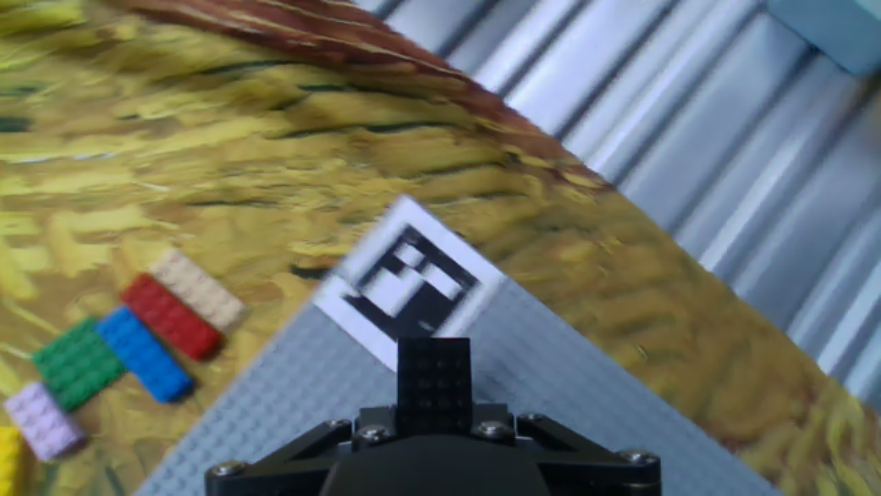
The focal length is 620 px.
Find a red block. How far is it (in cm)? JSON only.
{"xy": [167, 316], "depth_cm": 28.8}
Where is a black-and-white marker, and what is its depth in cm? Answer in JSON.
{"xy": [415, 281], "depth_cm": 30.7}
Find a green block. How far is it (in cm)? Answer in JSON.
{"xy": [77, 364], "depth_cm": 28.6}
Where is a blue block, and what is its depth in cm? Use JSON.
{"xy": [132, 343], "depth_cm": 28.4}
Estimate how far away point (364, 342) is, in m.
0.30
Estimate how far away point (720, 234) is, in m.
0.33
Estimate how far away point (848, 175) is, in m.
0.34
